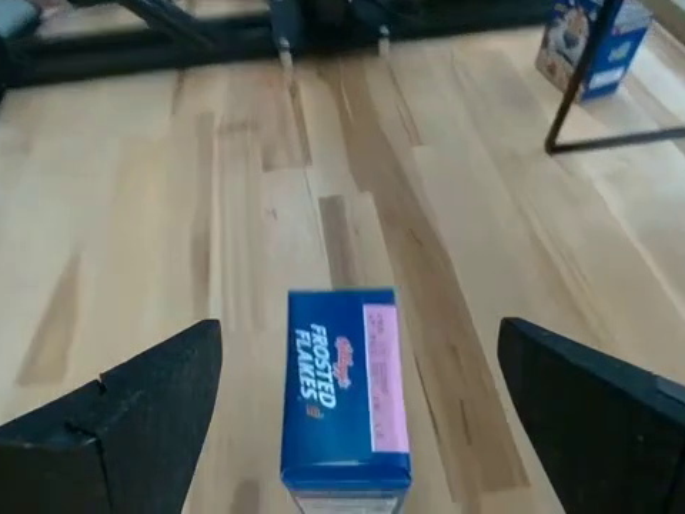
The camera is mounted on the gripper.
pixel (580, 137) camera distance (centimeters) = 42
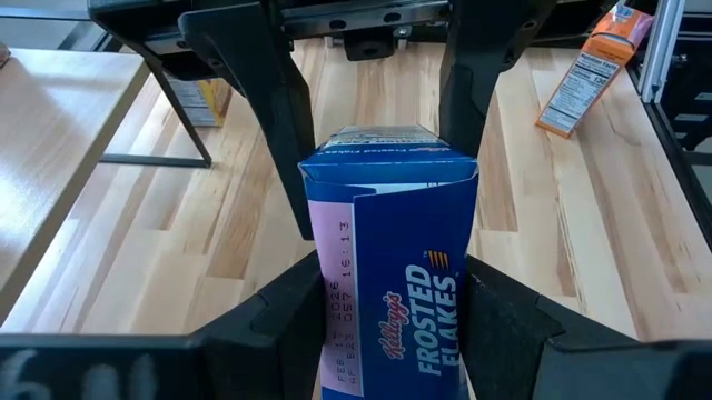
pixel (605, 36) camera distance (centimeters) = 34
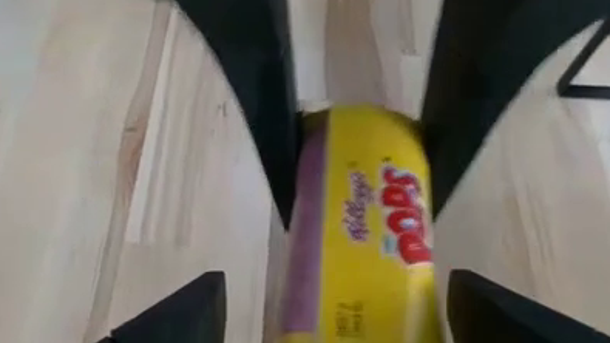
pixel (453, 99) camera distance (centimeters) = 12
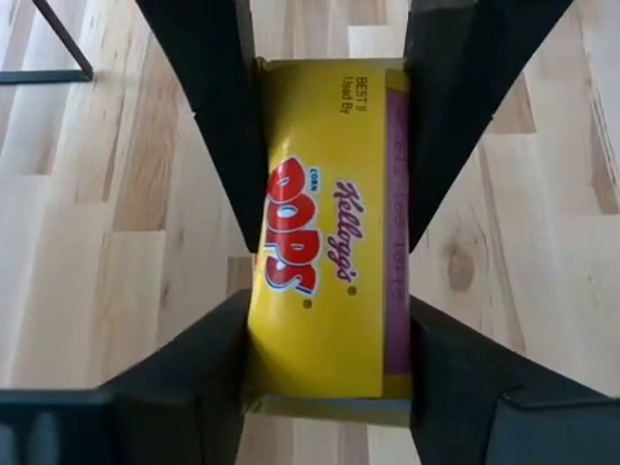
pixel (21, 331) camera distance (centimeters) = 26
